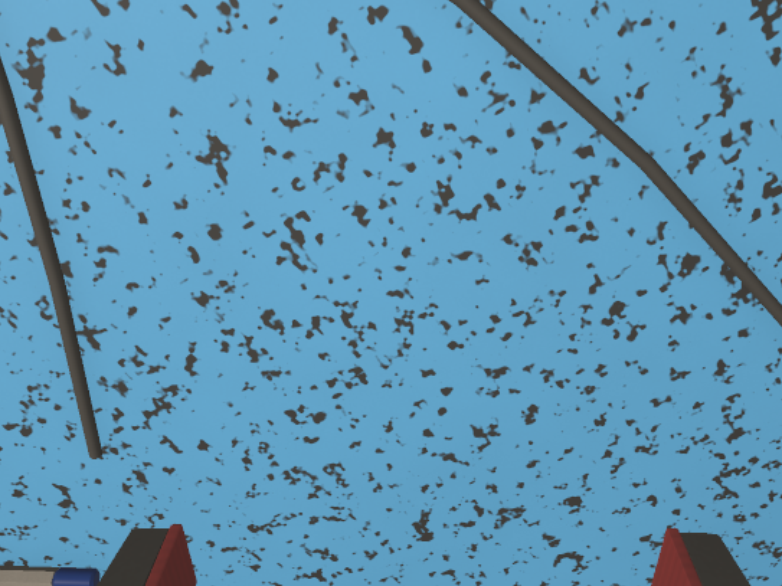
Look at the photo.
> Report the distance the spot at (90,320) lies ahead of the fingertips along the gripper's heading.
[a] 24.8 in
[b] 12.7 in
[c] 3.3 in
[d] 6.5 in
[c]
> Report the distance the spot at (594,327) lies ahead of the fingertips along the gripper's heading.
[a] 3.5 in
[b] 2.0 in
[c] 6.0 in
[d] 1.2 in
[a]
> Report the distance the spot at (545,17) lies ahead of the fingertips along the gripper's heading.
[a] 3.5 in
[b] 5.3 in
[a]
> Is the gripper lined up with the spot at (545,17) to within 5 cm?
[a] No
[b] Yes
[a]
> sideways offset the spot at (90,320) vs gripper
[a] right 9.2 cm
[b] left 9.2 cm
[b]
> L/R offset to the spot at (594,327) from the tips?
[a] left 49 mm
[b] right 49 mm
[b]
